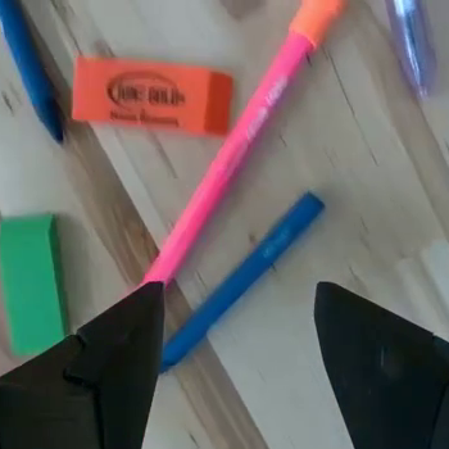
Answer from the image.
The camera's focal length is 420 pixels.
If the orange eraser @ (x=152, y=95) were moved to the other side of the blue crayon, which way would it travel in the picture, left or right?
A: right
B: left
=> A
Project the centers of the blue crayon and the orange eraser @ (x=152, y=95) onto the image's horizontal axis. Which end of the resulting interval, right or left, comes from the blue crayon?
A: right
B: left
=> A
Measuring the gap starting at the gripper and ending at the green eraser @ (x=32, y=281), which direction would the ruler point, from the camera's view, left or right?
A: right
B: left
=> B
